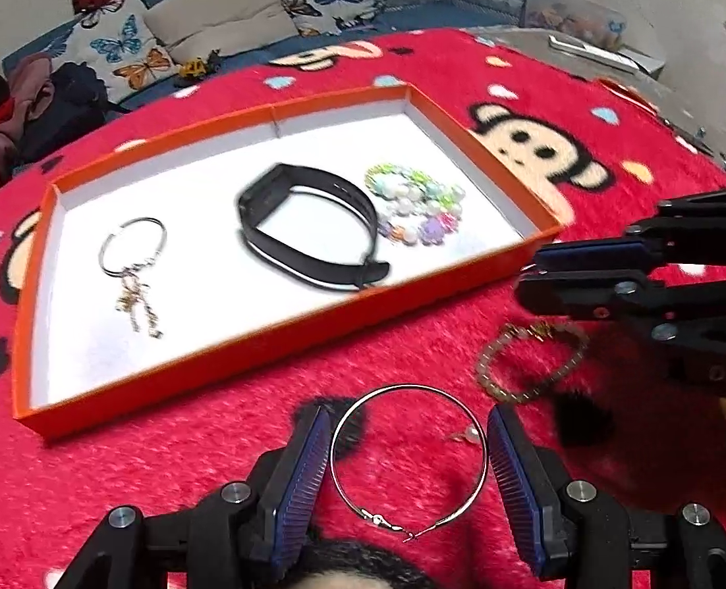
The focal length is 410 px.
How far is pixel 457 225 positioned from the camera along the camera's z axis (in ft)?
0.796

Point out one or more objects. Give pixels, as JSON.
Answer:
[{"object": "chain", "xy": [530, 360]}, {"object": "keyring", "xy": [131, 251]}]

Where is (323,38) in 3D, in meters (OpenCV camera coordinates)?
(-0.197, -1.074, 1.455)

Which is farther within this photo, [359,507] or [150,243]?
[150,243]

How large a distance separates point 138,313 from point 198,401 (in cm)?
6.8

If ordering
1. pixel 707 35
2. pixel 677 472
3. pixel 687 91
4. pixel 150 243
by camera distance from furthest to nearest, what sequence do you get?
pixel 687 91
pixel 707 35
pixel 150 243
pixel 677 472

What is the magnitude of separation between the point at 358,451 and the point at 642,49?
6.849ft

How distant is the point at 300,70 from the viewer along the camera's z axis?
1.303 ft

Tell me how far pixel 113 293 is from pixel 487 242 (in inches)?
8.93

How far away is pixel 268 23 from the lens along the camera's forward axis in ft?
4.669

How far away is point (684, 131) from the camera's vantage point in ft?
1.199

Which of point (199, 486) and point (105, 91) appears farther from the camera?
point (105, 91)

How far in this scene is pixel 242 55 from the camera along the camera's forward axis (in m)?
1.360

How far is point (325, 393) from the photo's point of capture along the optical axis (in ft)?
0.585

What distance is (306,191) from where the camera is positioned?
10.20 inches

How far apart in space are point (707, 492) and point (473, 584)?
13.2 centimetres

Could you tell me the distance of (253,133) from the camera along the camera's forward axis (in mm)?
288

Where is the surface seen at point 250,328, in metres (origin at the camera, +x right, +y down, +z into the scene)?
(-0.057, 0.016, 0.196)
